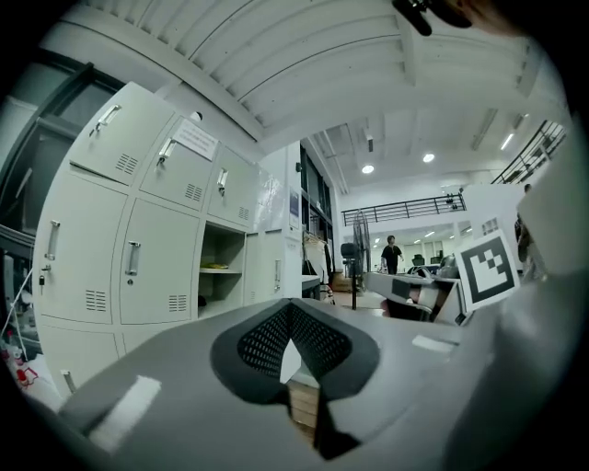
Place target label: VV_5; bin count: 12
<question>Let me know how far beyond the label @ <194, 140> the spot at <281, 150> sits along the viewing direction.</question>
<answer>roughly 160.3 centimeters</answer>
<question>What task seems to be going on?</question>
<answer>The gripper is facing a set of lockers, perhaps to open or close a door, but the exact task isn't clear.</answer>
<question>Need the closer of the spot at <285, 212> and the spot at <346, 244> to the camera.</question>
<answer>the spot at <346, 244></answer>
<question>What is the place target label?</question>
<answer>The place target label is VV_5.</answer>
<question>what depth is the spot at <256, 168> at</question>
<answer>roughly 86.9 centimeters</answer>
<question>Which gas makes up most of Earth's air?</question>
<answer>Nitrogen</answer>
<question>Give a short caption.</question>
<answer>Gripper's view of office lockers</answer>
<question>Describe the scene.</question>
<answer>A fisheye view shows a bright indoor space with a row of pale metal lockers on the left, one of them open with shelves inside. A dark, perforated two-fingered gripper is in the foreground, and a black-and-white square marker is on the right. A person in dark clothes stands in the background below a railed upper level.</answer>
